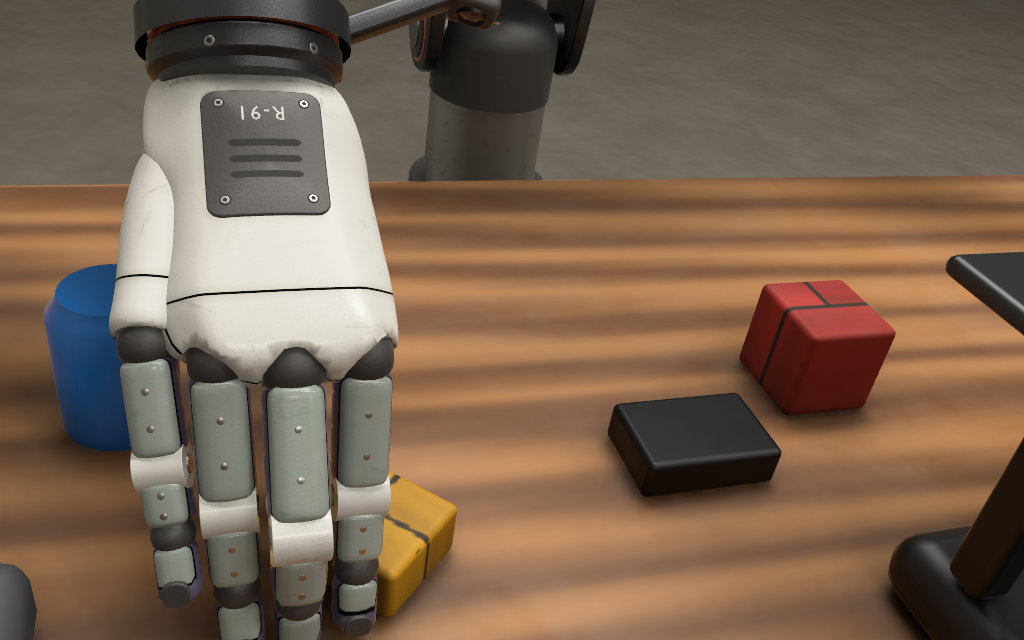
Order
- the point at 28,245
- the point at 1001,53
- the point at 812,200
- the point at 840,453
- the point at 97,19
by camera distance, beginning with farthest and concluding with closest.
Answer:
the point at 1001,53, the point at 97,19, the point at 812,200, the point at 28,245, the point at 840,453

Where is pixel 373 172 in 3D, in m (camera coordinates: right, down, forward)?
(-0.390, -0.416, 2.604)

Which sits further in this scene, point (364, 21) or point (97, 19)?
point (97, 19)

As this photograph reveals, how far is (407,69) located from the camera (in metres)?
3.332

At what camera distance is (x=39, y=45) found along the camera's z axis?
304.7 centimetres

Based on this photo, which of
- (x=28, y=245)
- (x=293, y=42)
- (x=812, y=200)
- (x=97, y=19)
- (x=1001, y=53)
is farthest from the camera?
(x=1001, y=53)

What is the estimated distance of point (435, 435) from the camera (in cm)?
37.7

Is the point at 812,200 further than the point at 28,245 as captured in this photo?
Yes

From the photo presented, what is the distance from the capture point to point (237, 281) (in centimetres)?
25.0

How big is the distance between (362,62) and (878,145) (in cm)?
188.7

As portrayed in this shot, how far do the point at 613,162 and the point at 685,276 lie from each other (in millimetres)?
2432

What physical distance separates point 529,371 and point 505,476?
71 mm

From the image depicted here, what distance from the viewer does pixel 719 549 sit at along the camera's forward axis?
1.135ft

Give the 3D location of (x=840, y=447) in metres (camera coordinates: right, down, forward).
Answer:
(0.144, 0.056, 0.406)

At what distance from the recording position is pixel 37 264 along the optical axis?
439mm

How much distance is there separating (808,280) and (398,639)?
33.6 cm

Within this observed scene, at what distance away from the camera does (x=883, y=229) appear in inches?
23.65

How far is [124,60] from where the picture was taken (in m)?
3.040

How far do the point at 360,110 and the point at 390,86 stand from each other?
10.07 inches

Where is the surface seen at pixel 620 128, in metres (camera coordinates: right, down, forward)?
(0.368, -0.650, 3.137)

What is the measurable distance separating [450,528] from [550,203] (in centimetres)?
29.1

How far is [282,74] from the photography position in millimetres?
279
